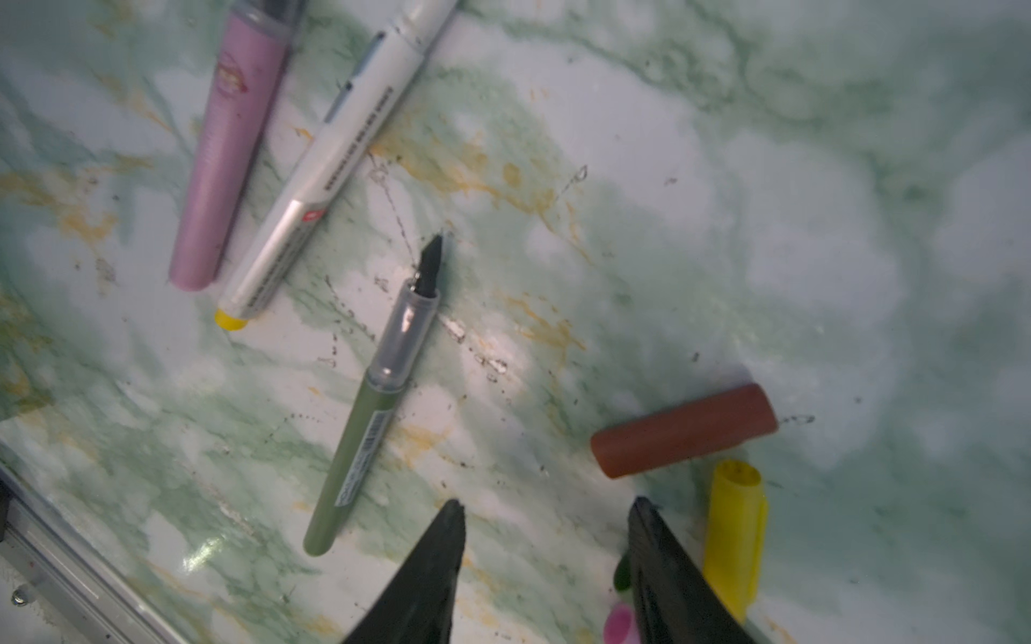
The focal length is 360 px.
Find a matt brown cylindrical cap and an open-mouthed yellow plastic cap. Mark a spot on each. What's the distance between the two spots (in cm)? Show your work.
Matt brown cylindrical cap: pixel (683, 430), depth ~ 8.8 cm
Open-mouthed yellow plastic cap: pixel (733, 535), depth ~ 8.8 cm
Gap across the image ~ 2.7 cm
Depth gap = 8.8 - 8.8 = 0.0 cm
Total distance = sqrt(gap across the image**2 + depth gap**2) = sqrt(2.7**2 + 0.0**2) = 2.7 cm
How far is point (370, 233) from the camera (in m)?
0.103
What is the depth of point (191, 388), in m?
0.138
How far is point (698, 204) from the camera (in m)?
0.081
